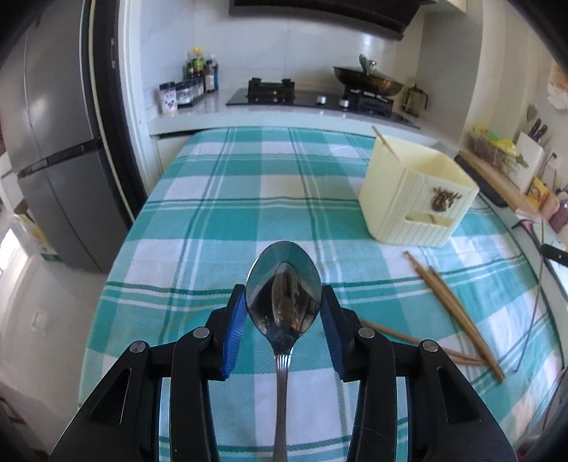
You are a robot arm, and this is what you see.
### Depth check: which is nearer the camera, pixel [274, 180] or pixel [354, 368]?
pixel [354, 368]

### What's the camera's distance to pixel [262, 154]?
48.4 cm

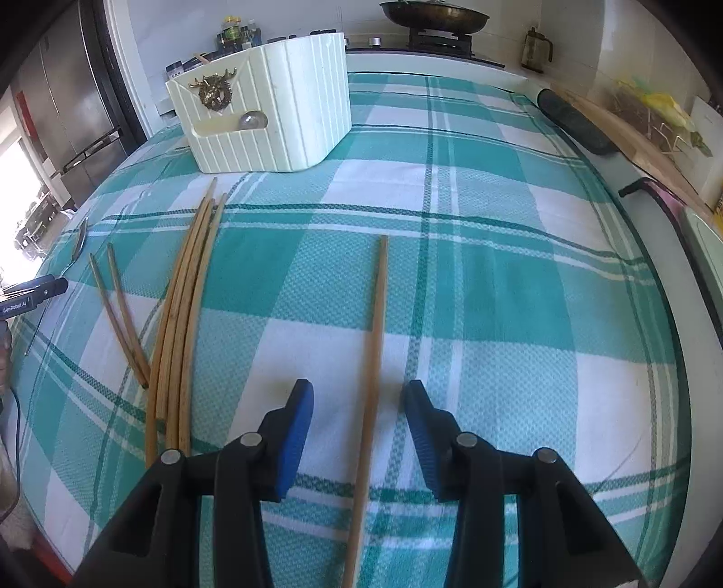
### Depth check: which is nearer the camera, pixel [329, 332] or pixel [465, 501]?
pixel [465, 501]

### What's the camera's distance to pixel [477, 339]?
13.5 cm

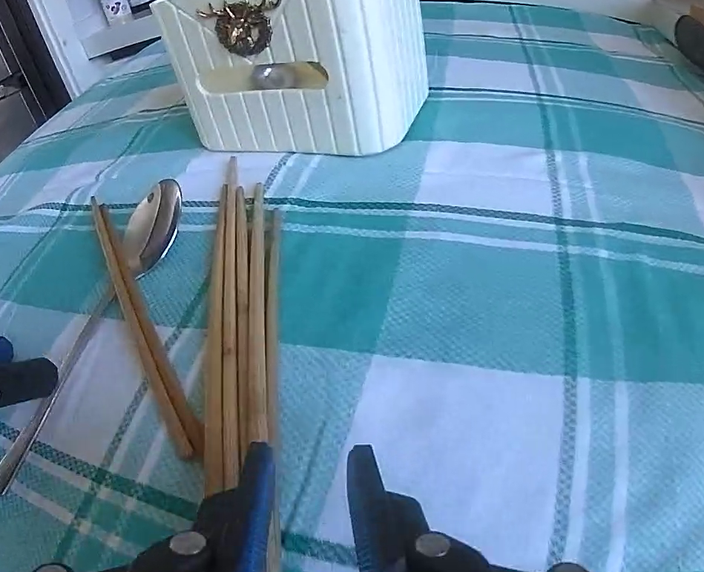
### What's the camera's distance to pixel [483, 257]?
21.1 cm

